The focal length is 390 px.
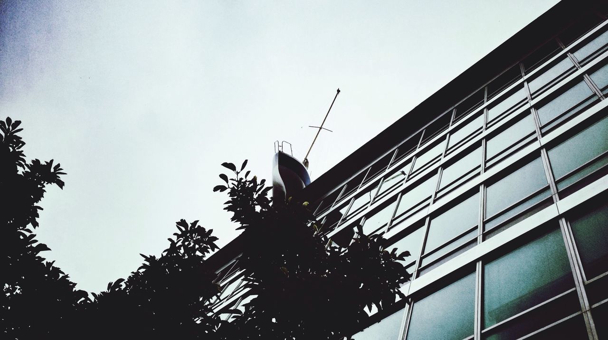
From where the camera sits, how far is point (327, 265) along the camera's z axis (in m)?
5.25

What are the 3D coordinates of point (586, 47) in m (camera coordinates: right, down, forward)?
(9.36, -4.06, 12.94)

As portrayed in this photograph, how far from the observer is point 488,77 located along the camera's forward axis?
17.5 m

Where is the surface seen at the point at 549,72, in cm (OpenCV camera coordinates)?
(861, -342, 1366)

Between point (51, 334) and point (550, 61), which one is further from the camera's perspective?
point (550, 61)

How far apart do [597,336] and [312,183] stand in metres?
18.1

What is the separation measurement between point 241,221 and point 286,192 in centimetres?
1922

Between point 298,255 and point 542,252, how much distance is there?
4749 mm

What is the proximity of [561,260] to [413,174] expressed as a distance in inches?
361

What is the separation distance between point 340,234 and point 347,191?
4.34 m

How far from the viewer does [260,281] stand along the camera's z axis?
5.21m

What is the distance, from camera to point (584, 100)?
1034 centimetres

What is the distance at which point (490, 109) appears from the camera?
15.0 metres

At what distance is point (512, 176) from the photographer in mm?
9992

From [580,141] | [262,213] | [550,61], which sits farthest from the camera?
[550,61]

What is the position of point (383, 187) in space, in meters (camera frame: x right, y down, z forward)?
(3.52, 0.77, 17.27)

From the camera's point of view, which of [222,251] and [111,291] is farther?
[222,251]

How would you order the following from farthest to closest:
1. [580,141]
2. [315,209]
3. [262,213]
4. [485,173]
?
[315,209]
[485,173]
[580,141]
[262,213]

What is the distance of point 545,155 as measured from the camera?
9.60m

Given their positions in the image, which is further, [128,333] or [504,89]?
[504,89]

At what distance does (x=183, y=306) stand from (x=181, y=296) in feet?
0.48

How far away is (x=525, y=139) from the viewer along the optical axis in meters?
11.0

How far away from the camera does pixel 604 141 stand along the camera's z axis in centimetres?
828
